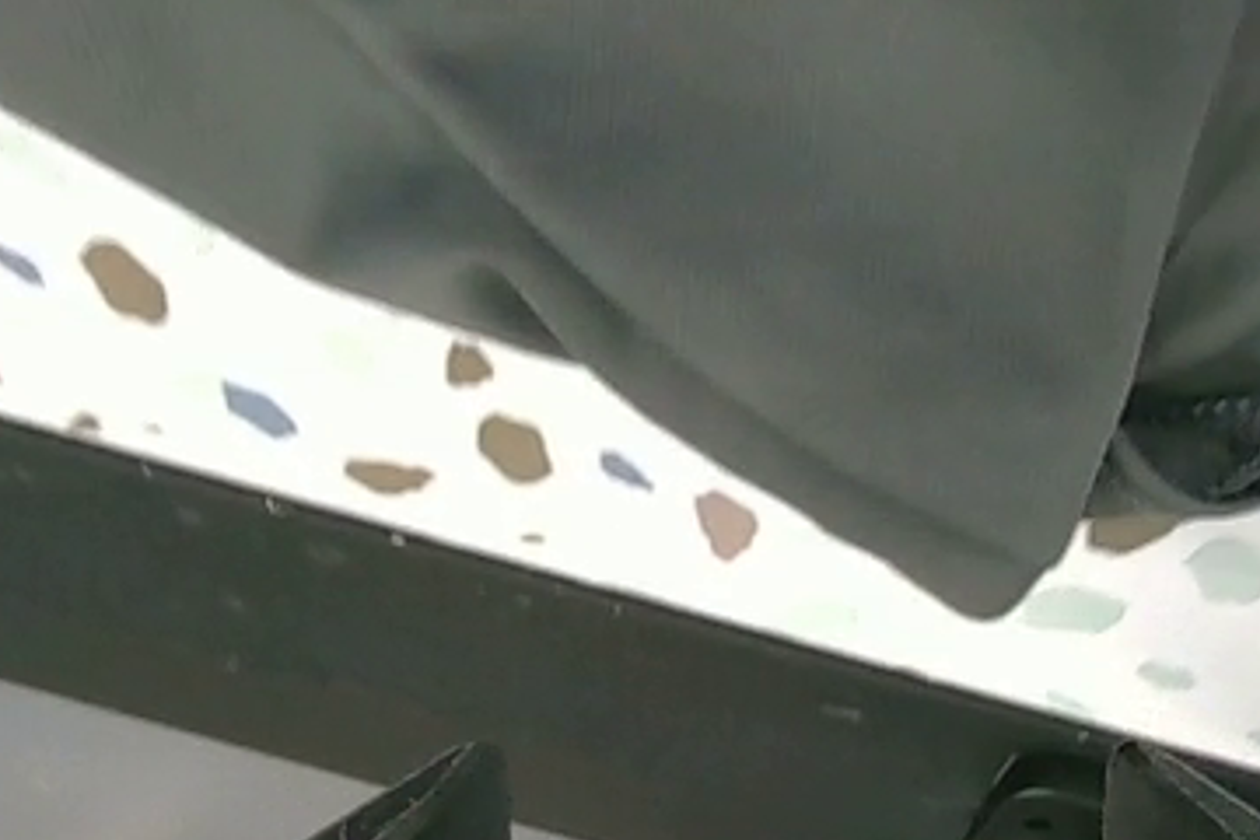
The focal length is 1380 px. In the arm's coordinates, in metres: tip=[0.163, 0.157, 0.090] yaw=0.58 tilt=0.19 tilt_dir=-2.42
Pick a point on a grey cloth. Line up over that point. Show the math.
Grey cloth: pixel (932, 106)
Spot straight below the gripper: (897, 350)
Error right in the picture ≈ 0.002 m
Error up in the picture ≈ 0.037 m
Picture right, in the arm's axes = (cos(yaw), sin(yaw)) = (cos(0.58), sin(0.58)) = (0.836, 0.548)
Picture up, in the arm's axes = (-sin(yaw), cos(yaw)) = (-0.548, 0.836)
Move = error right × picture right + error up × picture up = 0.002 × (0.836, 0.548) + 0.037 × (-0.548, 0.836) = (-0.019, 0.032) m
New position = tip + move = (0.163, 0.157) + (-0.019, 0.032) = (0.144, 0.189) m
Distance to move = √((-0.019)² + 0.032²) = 0.037 m
Lined up to begin with (within 0.02 m)? 0.037 ≥ 0.02, so no
